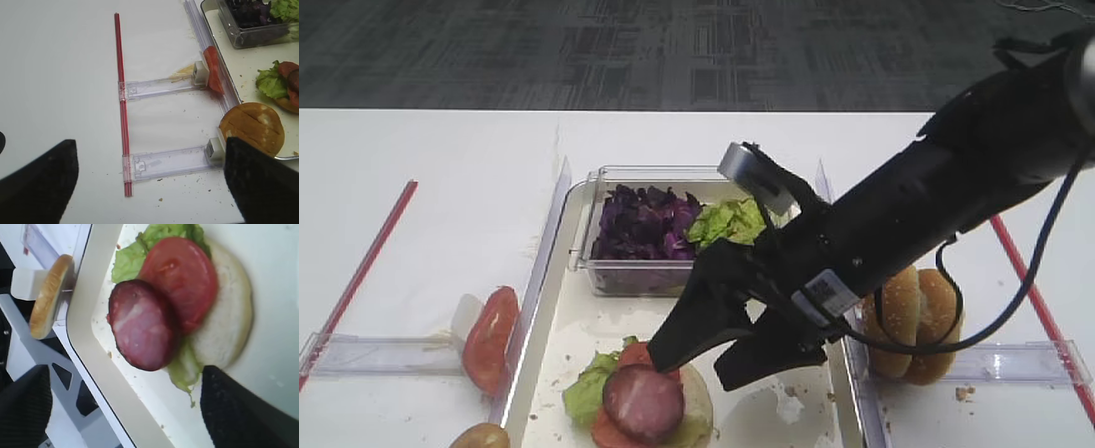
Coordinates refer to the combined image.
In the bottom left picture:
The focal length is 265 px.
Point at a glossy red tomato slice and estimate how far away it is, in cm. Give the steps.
Position in the image: (185, 280)
Endpoints: (155, 244), (207, 311)
Size in the image = sqrt((207 - 155)**2 + (311 - 244)**2) = 85 px
Physical size ~ 4.9 cm
Distance from the camera = focal length * physical size / size in the image = 265 * 4.9 / 85 = 15.3 cm
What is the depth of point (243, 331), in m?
0.146
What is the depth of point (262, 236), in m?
0.140
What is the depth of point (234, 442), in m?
0.088
